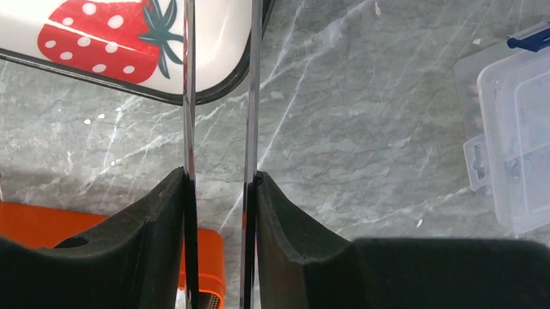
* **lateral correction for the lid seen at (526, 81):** right
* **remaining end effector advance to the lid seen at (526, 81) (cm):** 8
